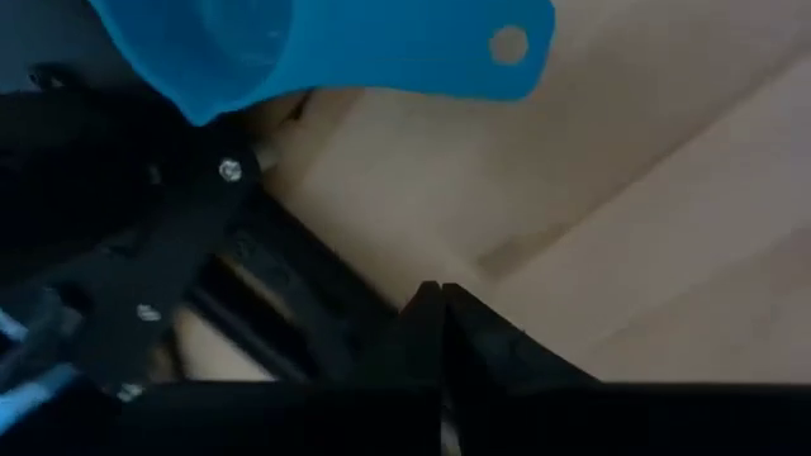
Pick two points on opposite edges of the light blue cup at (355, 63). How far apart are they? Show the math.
Physical size ≈ 12.8 cm
Edges: (129, 63), (545, 63)
Apparent size = 545 − 129 = 416 px
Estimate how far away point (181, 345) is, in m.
0.259
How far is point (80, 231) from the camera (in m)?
0.150
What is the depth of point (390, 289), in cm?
19.5
